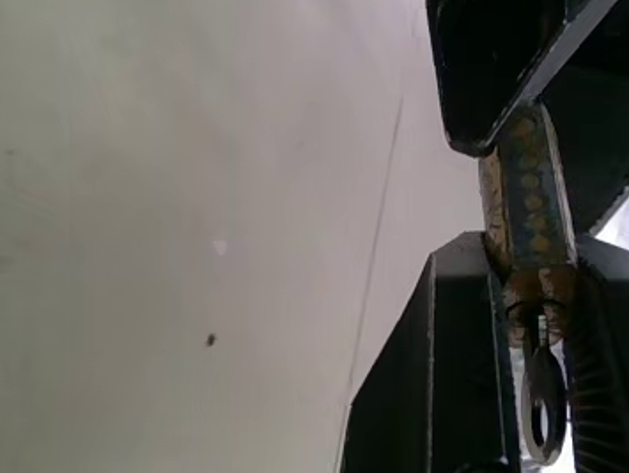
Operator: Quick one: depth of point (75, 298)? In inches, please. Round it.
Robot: 6 inches
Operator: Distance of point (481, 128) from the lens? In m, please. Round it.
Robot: 0.09 meters
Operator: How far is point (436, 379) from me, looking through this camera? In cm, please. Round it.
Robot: 7 centimeters
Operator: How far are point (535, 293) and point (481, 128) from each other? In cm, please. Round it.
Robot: 2 centimeters
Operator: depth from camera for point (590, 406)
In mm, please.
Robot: 68 millimeters
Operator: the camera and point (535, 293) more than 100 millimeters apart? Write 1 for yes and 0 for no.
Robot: 0
